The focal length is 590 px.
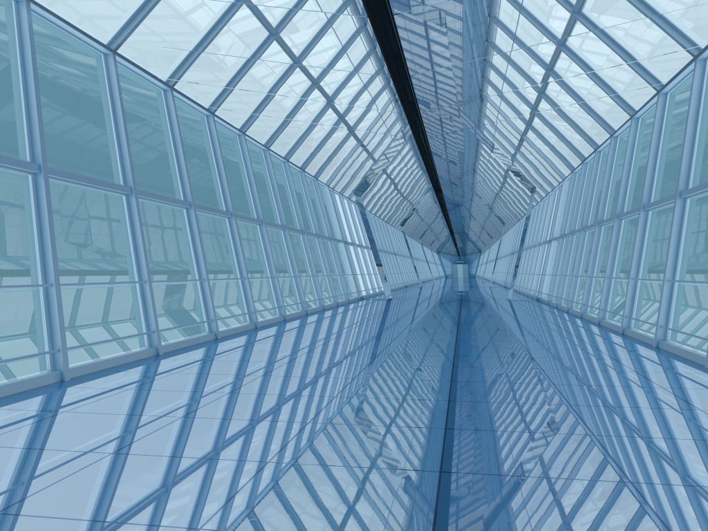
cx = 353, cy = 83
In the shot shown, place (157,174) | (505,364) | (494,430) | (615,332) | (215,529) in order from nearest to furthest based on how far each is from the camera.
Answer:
1. (215,529)
2. (494,430)
3. (505,364)
4. (615,332)
5. (157,174)

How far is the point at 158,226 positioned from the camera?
3427cm

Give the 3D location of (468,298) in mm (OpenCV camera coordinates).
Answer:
(4737, 8911, 24233)

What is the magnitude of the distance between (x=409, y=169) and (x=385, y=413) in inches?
435

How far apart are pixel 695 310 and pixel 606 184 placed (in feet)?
38.0

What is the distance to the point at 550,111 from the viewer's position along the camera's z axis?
450 inches

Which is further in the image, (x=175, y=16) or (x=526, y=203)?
(x=526, y=203)

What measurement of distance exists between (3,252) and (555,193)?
3728cm

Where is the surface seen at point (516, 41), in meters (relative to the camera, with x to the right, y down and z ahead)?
(2.05, -0.52, 7.38)

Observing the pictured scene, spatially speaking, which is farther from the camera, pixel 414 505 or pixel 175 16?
pixel 175 16

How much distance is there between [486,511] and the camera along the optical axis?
9.04 ft

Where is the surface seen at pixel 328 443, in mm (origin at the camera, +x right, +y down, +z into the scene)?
(-170, 2364, 3839)

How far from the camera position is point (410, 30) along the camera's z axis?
6.39 meters

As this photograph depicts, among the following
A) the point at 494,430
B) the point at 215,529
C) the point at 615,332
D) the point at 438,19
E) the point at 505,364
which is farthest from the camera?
the point at 615,332

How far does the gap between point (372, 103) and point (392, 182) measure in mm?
10189

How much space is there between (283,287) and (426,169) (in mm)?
16109

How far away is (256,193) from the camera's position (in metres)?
14.6

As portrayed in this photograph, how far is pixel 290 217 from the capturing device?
32.2m

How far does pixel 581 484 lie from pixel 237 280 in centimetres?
2783

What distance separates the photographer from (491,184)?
1993cm

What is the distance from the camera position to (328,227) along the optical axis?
2198 centimetres

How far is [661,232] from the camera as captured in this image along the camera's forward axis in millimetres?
23506

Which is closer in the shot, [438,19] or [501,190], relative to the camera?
[438,19]
